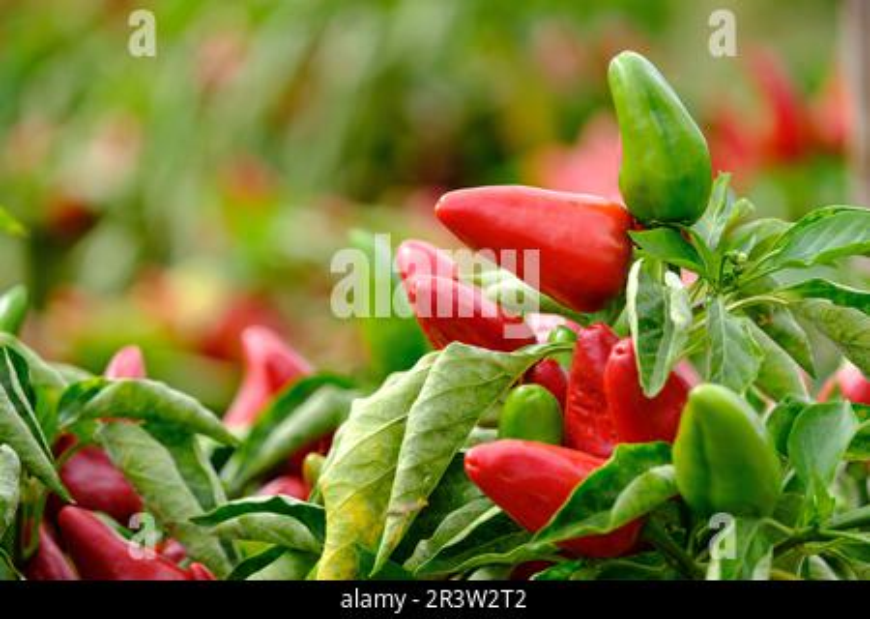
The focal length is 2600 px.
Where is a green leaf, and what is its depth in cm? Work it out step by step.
Pixel: (447, 424)
Endpoints: (376, 567), (493, 353)
Size in the image = √((493 − 376)² + (567 − 353)²) = 244 px
Actual size ≈ 8.3 cm
Depth = focal length × actual size ÷ size in the image = 2600 × 8.3 ÷ 244 = 88.4 cm
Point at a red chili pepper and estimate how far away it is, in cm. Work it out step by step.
Pixel: (551, 233)
Endpoints: (441, 200), (627, 267)
Size in the image = √((627 − 441)² + (267 − 200)²) = 198 px
Actual size ≈ 7.0 cm
Depth = focal length × actual size ÷ size in the image = 2600 × 7.0 ÷ 198 = 91.9 cm
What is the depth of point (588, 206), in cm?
92.2
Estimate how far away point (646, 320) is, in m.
0.86
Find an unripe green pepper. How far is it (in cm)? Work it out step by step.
Pixel: (658, 146)
Endpoints: (629, 53), (683, 223)
Size in the image = √((683 − 629)² + (223 − 53)²) = 178 px
Actual size ≈ 6.2 cm
Depth = focal length × actual size ÷ size in the image = 2600 × 6.2 ÷ 178 = 90.6 cm
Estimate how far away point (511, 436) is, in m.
0.90
